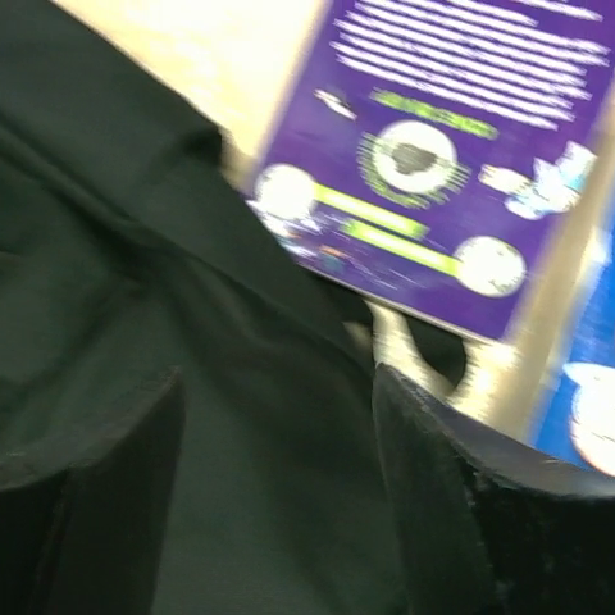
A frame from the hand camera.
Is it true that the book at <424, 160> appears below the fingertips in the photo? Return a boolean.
False.
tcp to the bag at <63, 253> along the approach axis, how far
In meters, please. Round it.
About 0.09 m, forward only.
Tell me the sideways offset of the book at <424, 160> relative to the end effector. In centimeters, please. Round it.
6 cm right.
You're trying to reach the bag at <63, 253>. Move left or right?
Confirmed: left.
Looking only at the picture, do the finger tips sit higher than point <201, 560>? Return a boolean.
True.
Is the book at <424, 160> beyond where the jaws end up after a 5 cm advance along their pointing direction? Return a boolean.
true
